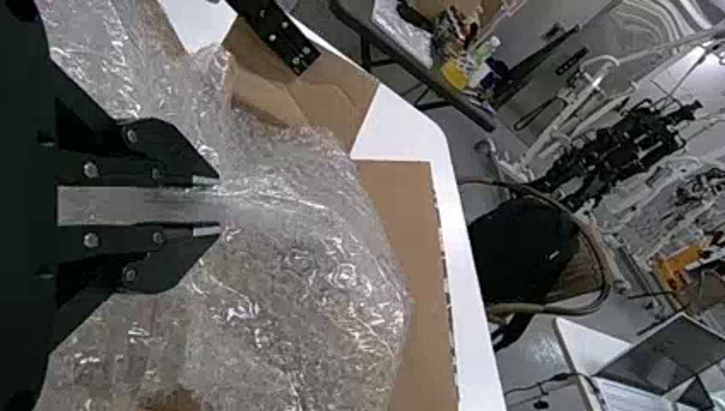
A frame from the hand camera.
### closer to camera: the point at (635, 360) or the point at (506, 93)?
the point at (635, 360)

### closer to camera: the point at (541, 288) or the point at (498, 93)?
the point at (541, 288)

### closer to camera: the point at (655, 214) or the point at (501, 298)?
the point at (501, 298)

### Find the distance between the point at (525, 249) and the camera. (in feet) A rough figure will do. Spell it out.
four feet

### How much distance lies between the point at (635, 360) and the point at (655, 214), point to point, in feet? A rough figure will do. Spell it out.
fourteen feet

